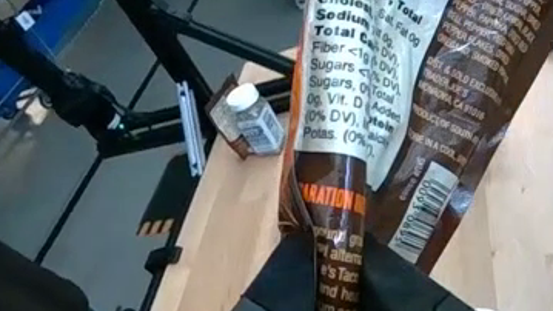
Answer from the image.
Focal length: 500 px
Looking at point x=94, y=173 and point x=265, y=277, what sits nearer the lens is point x=265, y=277.
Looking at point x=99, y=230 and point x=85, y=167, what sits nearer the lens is point x=99, y=230.
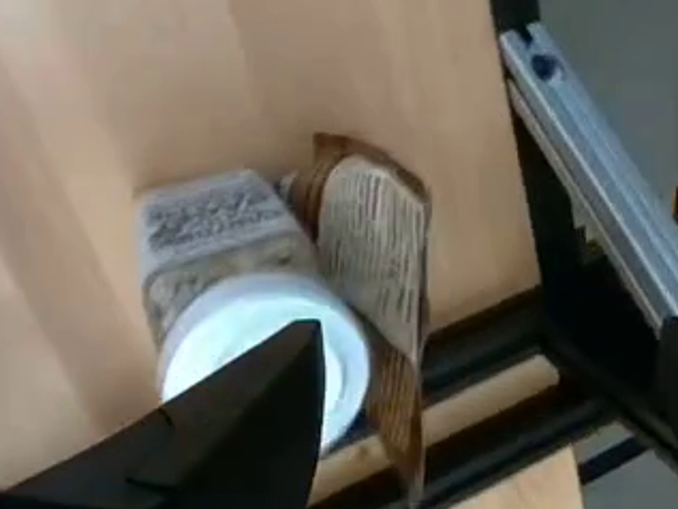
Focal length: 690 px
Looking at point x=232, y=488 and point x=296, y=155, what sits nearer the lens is point x=232, y=488.
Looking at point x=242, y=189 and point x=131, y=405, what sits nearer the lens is point x=242, y=189.
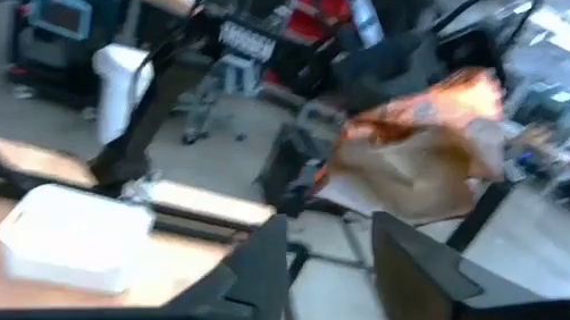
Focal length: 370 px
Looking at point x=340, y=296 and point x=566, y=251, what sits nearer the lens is point x=340, y=296.
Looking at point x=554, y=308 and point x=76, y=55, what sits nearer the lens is point x=554, y=308.
